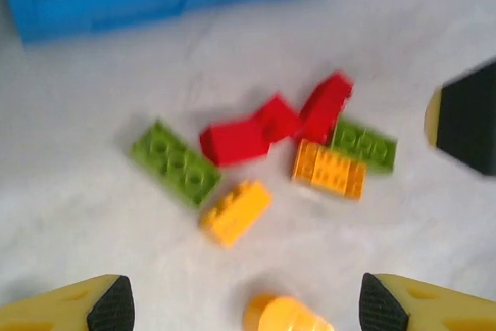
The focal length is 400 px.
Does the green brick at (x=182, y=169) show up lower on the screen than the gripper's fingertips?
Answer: No.
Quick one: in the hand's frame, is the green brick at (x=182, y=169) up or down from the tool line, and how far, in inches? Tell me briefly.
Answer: Move 2.6 inches down.
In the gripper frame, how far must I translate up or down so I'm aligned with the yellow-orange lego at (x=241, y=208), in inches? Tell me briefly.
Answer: Move 3.5 inches down.
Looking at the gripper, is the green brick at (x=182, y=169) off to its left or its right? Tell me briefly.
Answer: I'm going with left.
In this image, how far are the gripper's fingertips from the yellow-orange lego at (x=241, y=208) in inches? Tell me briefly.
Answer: About 7.3 inches straight-line.
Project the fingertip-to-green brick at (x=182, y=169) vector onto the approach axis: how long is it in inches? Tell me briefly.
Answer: 6.9 inches forward.
